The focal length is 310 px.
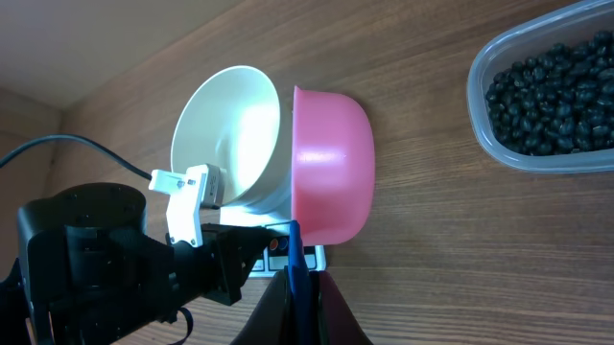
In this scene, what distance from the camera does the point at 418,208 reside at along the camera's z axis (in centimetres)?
31.7

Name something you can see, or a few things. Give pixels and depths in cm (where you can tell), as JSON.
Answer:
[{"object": "clear tub", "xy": [477, 91]}, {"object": "pink scoop", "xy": [330, 164]}, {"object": "beads", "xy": [551, 91], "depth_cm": 23.4}]

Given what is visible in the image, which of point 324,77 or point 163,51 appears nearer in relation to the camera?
point 324,77

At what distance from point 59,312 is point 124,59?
2.188 ft

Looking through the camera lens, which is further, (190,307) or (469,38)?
(190,307)

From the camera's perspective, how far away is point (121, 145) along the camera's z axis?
0.676 metres

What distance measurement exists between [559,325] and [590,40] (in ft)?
0.727

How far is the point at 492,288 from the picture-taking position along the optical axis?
0.882 feet

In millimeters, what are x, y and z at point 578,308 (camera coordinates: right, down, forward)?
(212, 105, 238)

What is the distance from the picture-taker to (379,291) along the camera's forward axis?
1.044 ft

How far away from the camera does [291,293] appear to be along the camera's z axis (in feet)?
0.251

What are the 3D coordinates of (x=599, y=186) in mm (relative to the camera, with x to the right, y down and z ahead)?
(238, 12, 248)

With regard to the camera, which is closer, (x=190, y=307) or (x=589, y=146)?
(x=589, y=146)

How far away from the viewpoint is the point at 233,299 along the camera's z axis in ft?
0.906

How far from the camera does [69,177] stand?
0.775 meters

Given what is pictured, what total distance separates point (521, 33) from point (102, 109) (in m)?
0.854

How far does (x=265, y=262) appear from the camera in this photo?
379 mm

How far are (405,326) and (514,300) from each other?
0.321 feet
